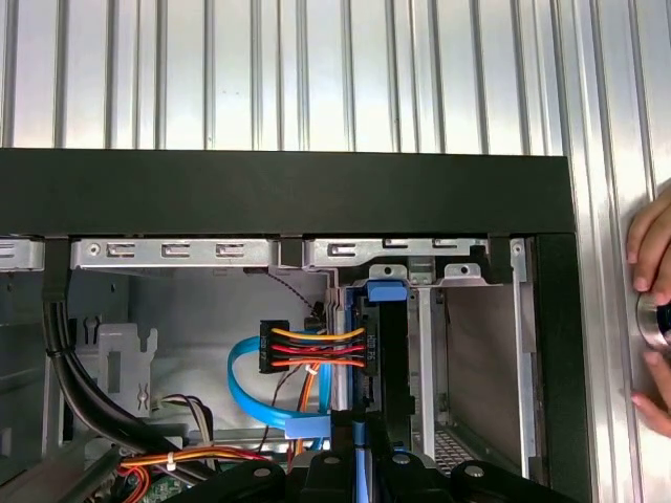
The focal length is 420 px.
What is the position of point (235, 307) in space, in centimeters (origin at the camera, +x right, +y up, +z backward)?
(-8.1, -4.1, -33.5)

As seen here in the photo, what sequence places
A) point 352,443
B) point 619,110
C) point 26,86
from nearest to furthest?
point 352,443, point 26,86, point 619,110

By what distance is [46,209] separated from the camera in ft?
0.538

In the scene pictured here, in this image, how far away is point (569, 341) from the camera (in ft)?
0.580

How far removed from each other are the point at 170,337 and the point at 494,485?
0.286 m

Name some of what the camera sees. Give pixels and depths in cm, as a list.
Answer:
- disk (388, 351): 18.9 cm

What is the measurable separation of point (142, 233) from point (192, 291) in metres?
0.175

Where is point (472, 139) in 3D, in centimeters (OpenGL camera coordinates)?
(12.2, 10.4, -37.0)

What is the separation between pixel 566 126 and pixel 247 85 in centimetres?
29.1

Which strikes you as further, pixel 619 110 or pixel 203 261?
pixel 619 110

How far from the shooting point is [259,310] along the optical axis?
1.104 ft

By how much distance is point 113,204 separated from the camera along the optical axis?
16.6 cm

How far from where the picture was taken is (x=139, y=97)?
13.65 inches

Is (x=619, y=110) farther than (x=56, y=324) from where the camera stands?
Yes

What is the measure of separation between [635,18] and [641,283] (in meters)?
0.256

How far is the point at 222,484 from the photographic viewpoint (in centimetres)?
9.8

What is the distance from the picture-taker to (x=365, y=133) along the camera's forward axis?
1.188 feet

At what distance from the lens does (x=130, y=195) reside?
167 millimetres
